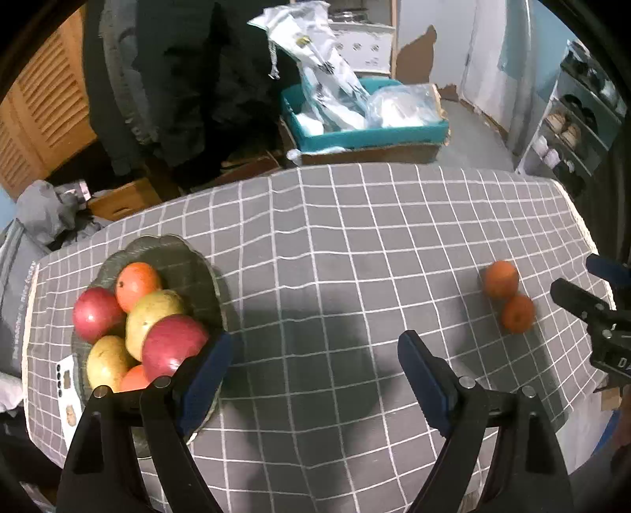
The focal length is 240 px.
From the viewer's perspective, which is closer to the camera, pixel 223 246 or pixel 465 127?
pixel 223 246

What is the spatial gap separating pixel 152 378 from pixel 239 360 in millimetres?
86

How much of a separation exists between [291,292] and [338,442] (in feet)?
0.466

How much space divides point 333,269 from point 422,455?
0.669ft

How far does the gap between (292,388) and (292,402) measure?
12mm

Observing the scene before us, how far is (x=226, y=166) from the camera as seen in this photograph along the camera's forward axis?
0.733 metres

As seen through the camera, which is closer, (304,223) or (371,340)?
(371,340)

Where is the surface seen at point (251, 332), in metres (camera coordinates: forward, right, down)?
(0.214, -0.058, 0.061)

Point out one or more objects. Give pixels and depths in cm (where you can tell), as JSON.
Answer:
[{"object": "dark glass bowl", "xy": [185, 256]}, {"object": "red apple", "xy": [173, 344], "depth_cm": 14.6}, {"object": "yellow-green mango", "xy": [151, 315], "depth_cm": 17.9}, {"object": "white phone", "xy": [67, 389]}]

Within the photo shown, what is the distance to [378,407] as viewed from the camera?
179mm

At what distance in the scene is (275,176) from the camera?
29.9 cm

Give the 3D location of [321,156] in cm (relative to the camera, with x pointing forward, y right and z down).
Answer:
(43.6, 1.4, -21.3)

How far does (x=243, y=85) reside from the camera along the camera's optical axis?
16.48 inches

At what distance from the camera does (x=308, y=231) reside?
257 millimetres

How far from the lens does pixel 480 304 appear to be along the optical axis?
0.233 meters

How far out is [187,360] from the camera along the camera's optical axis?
0.081 meters

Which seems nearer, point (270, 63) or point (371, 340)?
point (371, 340)

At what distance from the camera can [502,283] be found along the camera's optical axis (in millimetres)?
206
